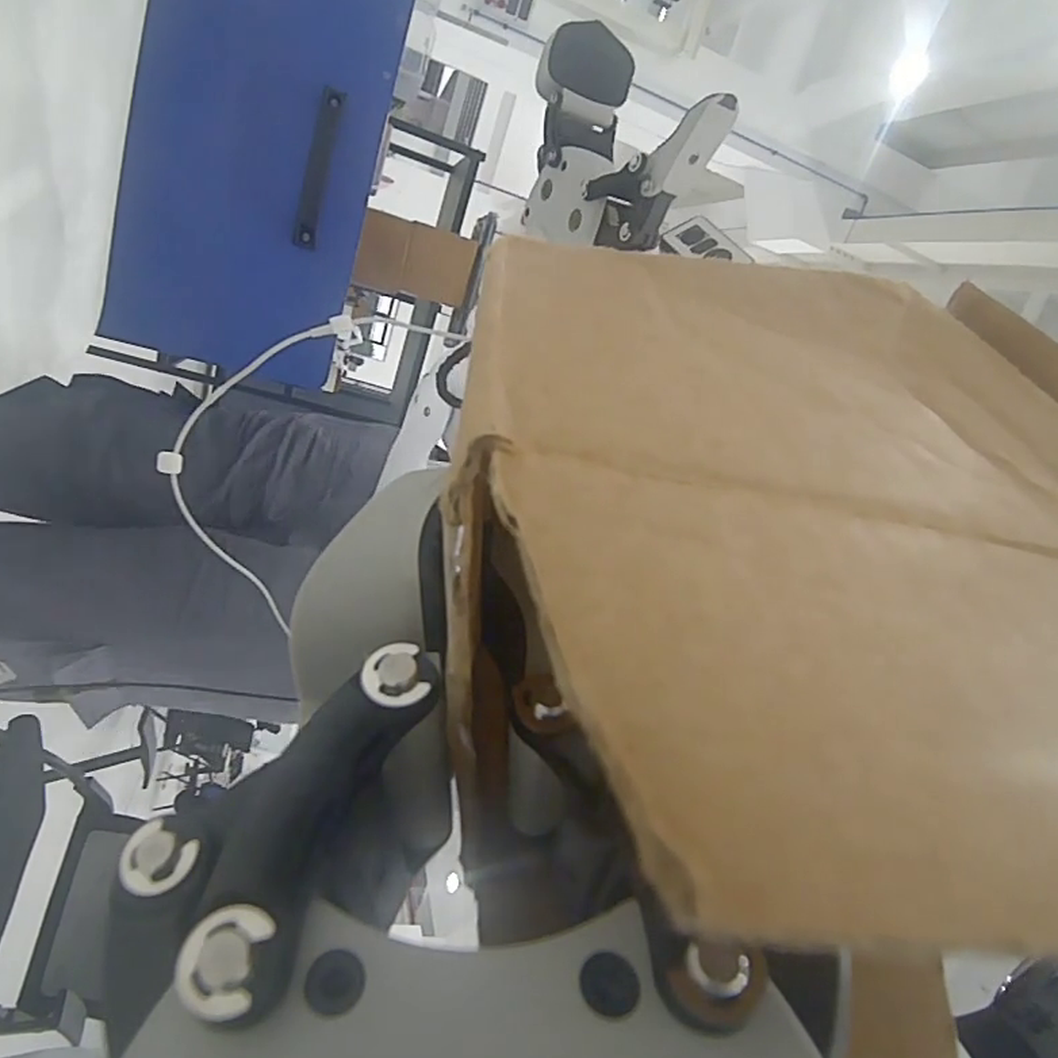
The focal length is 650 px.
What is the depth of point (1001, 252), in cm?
452.0
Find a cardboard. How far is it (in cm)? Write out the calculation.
Location: (401, 255)
Edges: (404, 294), (424, 225)
Apparent size = √((424 − 404)² + (294 − 225)²) = 72 px
Real size ≈ 8.1 cm
Depth = focal length × real size ÷ apparent size = 650 × 8.1 ÷ 72 = 73.1 cm
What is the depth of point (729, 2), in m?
5.666
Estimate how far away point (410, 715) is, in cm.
8.8
